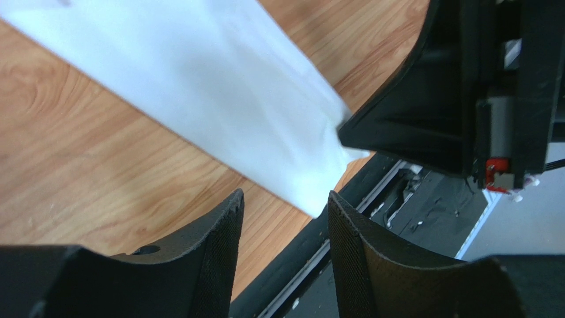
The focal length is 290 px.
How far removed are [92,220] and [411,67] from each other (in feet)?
0.565

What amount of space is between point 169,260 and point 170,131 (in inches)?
4.56

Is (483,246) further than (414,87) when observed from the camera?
Yes

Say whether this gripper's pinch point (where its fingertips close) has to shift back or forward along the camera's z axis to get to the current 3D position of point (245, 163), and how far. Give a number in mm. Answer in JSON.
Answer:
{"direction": "forward", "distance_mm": 37}

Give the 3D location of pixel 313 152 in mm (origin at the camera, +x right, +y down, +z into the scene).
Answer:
(19, -7, 206)

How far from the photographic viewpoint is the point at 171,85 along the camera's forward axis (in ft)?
0.531

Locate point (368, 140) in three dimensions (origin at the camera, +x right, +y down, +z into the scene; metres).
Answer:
(0.052, -0.013, 0.180)

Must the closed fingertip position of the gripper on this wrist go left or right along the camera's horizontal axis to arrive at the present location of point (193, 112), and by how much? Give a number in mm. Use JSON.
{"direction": "left", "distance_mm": 54}

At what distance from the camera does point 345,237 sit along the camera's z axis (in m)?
0.101

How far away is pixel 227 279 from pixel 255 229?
8.3cm

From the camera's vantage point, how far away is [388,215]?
0.250 meters

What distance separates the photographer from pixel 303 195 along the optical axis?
0.209 metres

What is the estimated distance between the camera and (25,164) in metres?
0.133

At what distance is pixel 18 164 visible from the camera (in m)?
0.131

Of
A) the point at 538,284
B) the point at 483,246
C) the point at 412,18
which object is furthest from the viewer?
the point at 483,246

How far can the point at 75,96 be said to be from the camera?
0.140 meters

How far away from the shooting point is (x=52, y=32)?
0.135 metres

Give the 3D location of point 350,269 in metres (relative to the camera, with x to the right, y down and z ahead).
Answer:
(0.021, 0.035, 0.093)

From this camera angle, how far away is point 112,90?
0.485ft

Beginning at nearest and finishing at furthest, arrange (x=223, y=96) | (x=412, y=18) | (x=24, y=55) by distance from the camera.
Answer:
1. (x=24, y=55)
2. (x=223, y=96)
3. (x=412, y=18)

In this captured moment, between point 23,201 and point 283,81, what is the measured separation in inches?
6.05

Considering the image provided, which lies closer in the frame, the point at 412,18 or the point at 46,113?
the point at 46,113

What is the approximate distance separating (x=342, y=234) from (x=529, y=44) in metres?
0.084

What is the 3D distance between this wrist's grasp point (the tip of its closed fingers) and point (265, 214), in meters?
0.050

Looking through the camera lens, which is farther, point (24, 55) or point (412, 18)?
point (412, 18)

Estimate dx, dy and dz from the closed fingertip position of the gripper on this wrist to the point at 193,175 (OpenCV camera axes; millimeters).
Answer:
(-55, -11, 21)

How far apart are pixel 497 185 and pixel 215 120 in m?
0.149
